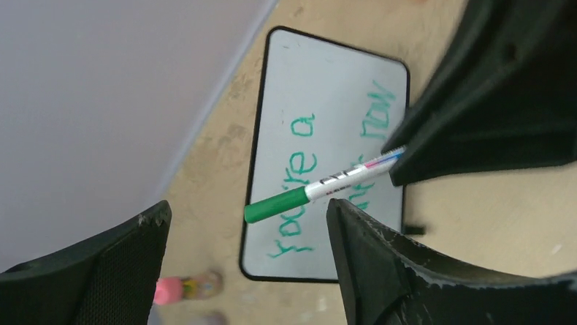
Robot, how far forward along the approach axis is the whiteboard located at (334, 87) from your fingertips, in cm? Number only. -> 24.4
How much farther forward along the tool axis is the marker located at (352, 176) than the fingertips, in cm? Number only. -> 2.8
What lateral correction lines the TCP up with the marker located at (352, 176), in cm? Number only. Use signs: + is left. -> -5.3
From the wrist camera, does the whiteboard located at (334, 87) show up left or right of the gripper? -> right
